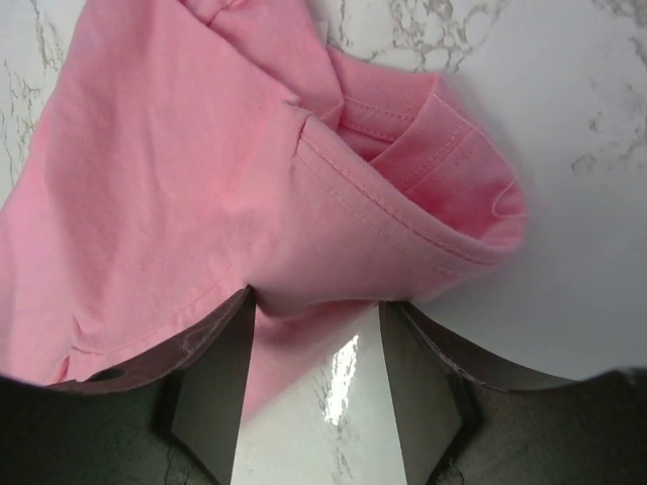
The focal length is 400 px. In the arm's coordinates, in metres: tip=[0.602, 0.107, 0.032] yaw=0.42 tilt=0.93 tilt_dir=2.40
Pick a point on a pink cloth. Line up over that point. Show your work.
Pink cloth: pixel (216, 154)
Spot straight below the gripper: (316, 298)
Gap right in the picture ≈ -0.055 m
Gap up in the picture ≈ 0.061 m
Picture right, in the arm's axes = (cos(yaw), sin(yaw)) = (cos(0.42), sin(0.42)) = (0.913, 0.408)
Picture up, in the arm's axes = (-sin(yaw), cos(yaw)) = (-0.408, 0.913)
Move = gap right * picture right + gap up * picture up = -0.055 * (0.913, 0.408) + 0.061 * (-0.408, 0.913) = (-0.075, 0.033) m
New position = tip + move = (0.602, 0.107) + (-0.075, 0.033) = (0.527, 0.140) m
Length of the move = sqrt((-0.075)^2 + 0.033^2) = 0.082 m
Lined up already (within 0.02 m)? 0.082 >= 0.02, so no
